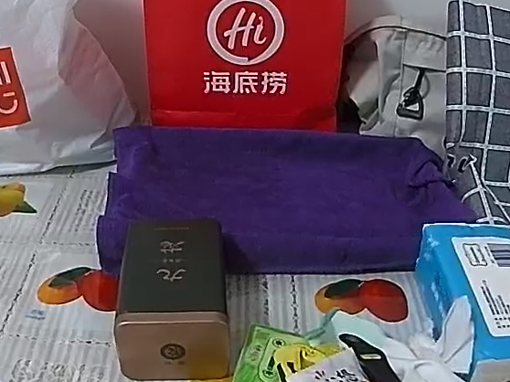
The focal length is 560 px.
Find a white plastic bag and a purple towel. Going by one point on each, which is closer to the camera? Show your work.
White plastic bag: at (20, 90), depth: about 53.1 cm
Purple towel: at (299, 201), depth: about 59.3 cm
Compare the depths: 53.1 < 59.3
Answer: white plastic bag
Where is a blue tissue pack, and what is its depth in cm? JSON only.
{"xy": [477, 263], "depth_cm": 43.6}
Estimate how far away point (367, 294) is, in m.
0.49
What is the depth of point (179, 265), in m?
0.42
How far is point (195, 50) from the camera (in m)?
0.61
